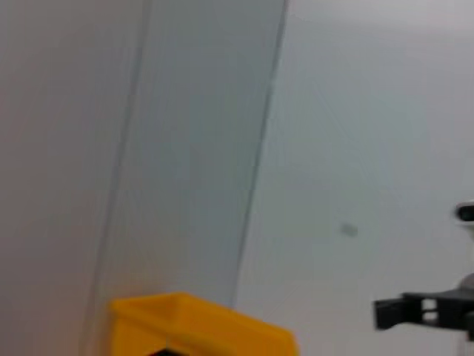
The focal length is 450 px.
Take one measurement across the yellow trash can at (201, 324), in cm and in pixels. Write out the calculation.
Real size ≈ 19.2 cm
Edges: (113, 324), (267, 324)
Apparent size = 267 - 113 = 154 px
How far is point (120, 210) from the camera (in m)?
0.56
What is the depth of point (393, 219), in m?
0.78
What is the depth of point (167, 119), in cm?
62.0
